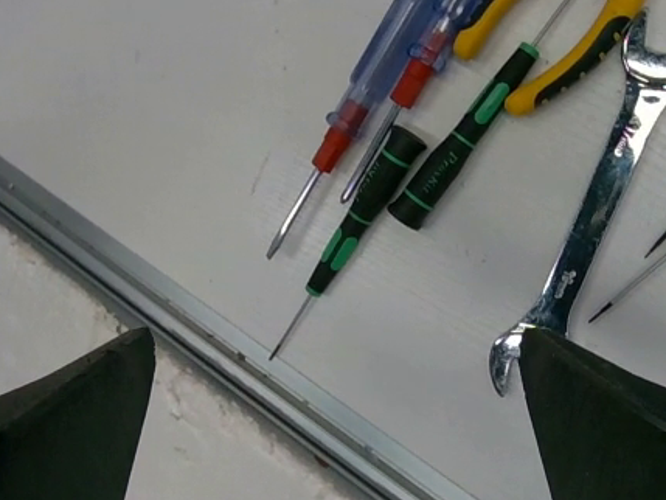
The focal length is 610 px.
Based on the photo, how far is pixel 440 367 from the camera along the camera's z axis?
0.302 m

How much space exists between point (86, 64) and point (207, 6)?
0.325ft

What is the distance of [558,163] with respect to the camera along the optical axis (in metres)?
0.271

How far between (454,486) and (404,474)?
2.7cm

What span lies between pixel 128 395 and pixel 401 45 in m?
0.213

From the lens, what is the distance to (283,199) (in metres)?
0.334

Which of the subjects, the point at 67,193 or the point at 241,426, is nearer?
the point at 241,426

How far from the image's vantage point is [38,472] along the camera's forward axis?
3.66 inches

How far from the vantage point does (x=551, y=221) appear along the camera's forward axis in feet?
0.898

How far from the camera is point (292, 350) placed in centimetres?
33.9

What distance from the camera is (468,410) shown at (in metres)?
0.297

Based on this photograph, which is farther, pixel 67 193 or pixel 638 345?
pixel 67 193

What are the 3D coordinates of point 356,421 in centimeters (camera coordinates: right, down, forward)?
(1.3, 9.2, 32.6)

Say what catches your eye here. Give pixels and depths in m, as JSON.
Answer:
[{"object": "silver wrench", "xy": [606, 199], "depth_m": 0.260}]

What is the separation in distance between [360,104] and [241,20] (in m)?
0.095

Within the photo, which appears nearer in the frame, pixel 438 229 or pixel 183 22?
pixel 438 229

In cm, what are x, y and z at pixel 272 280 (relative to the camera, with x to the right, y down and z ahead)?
(-3.4, 1.7, 34.1)

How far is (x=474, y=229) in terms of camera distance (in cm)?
29.0
